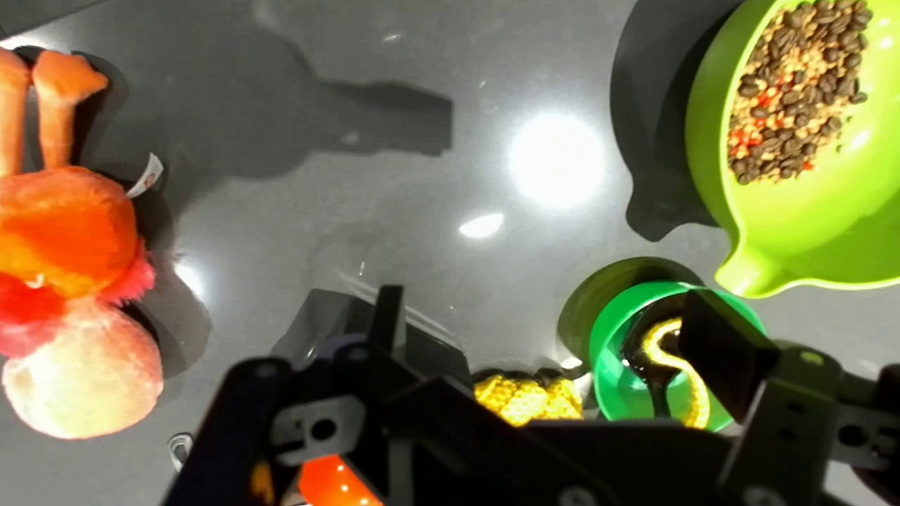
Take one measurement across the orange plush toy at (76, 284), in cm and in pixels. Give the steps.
True size ≈ 22.5 cm
Edge pixels: (63, 54), (85, 438)
Size in the image = √((85 - 63)² + (438 - 54)²) = 385 px
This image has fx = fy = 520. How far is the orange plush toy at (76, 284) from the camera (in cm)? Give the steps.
Distance = focal length × true size / size in the image = 520 × 22.5 / 385 = 30.4 cm
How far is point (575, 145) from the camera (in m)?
0.342
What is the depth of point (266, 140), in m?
0.327
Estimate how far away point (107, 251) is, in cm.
28.2
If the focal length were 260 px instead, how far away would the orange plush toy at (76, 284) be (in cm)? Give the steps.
Distance = focal length × true size / size in the image = 260 × 22.5 / 385 = 15.2 cm
